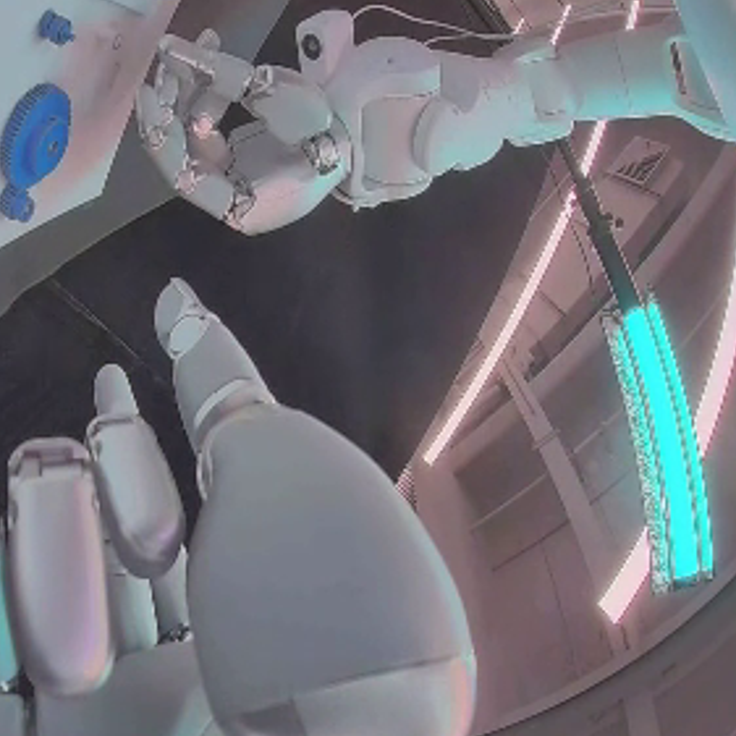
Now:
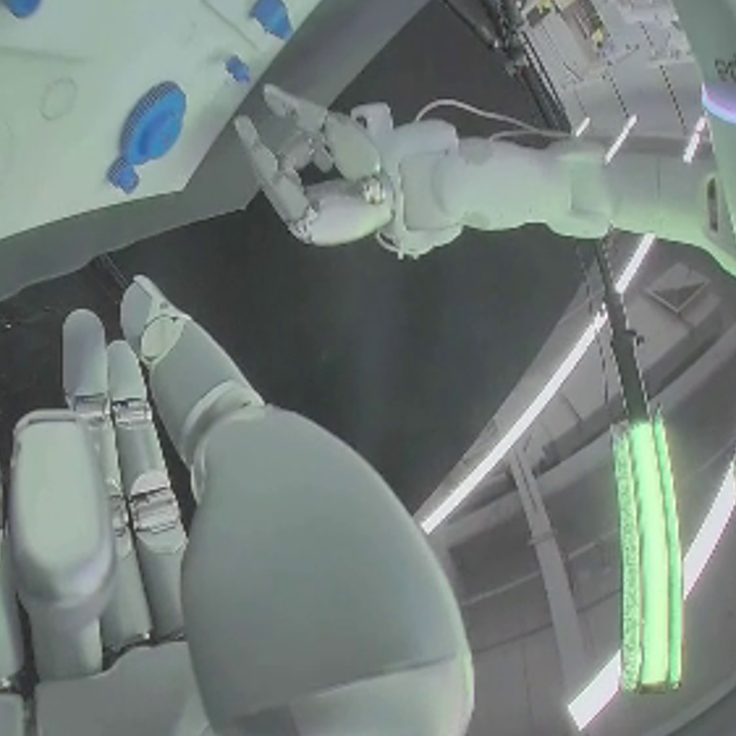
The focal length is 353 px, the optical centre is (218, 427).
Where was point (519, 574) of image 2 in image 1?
[528, 481]
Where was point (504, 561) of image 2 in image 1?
[510, 472]
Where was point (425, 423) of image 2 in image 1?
[409, 359]
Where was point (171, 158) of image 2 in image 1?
[67, 168]
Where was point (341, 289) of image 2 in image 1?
[299, 246]
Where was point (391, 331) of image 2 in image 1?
[358, 275]
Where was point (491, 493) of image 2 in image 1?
[487, 408]
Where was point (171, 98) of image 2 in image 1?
[46, 101]
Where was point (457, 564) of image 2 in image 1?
[463, 486]
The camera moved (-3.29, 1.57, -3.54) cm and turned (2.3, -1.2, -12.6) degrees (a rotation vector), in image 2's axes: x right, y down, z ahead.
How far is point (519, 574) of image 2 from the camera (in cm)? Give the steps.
Match in image 1: (528, 481)
Lens distortion: too large to triangulate
Depth by eye ≈ 200.2 cm
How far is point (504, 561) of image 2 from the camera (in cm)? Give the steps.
Match in image 1: (510, 472)
Lens distortion: too large to triangulate
Depth by eye ≈ 217.8 cm
